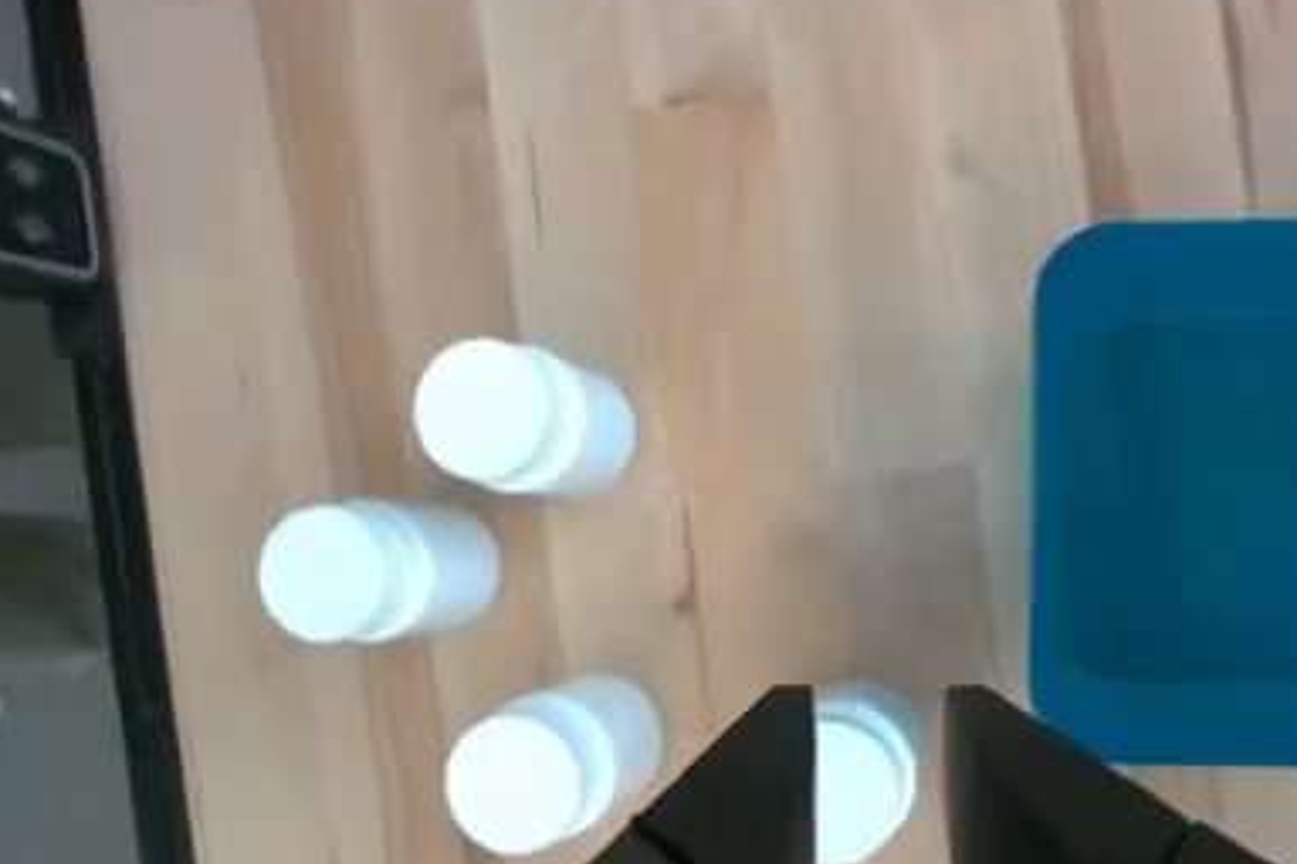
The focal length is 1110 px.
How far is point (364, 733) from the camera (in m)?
0.36
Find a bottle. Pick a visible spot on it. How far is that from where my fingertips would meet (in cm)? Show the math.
Where the fingertips would meet: pixel (900, 743), depth ≈ 10.9 cm
Bottle: pixel (377, 564), depth ≈ 28.0 cm
Ahead = object depth - fingertip depth = 28.0 - 10.9 = 17.1 cm
Right of the fingertips ≈ -11.6 cm
Down from the fingertips ≈ -1.6 cm
Distance = sqrt(ahead^2 + right^2 + down^2) = sqrt(17.1^2 + (-11.6)^2 + (-1.6)^2) = 20.7 cm
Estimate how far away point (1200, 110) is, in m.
0.31
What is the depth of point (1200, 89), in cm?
31.3
